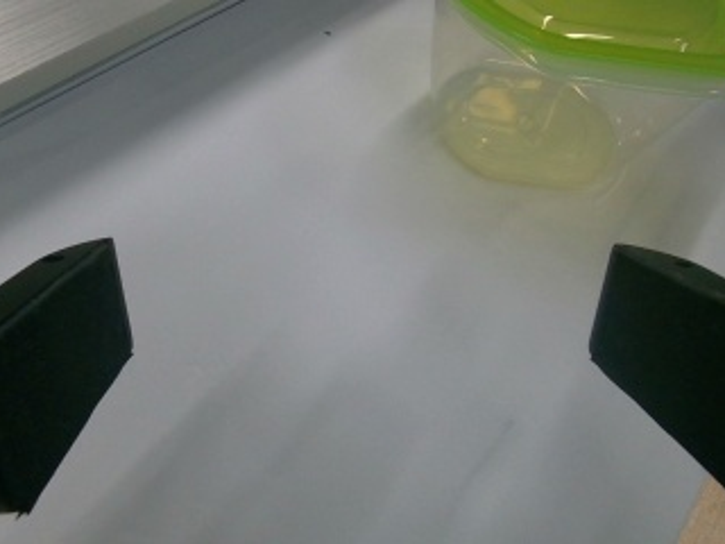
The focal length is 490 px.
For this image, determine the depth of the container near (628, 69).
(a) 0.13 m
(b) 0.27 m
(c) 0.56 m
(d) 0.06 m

a

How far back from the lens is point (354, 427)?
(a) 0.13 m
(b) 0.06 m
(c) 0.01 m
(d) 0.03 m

a

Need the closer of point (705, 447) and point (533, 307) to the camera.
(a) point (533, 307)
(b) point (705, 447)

b

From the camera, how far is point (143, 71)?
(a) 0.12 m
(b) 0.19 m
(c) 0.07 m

b

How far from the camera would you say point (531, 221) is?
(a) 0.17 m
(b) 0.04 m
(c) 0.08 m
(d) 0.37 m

a

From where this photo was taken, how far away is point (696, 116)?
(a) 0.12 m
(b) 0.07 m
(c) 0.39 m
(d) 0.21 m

d

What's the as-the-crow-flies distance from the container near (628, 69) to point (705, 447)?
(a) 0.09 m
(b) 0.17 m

a

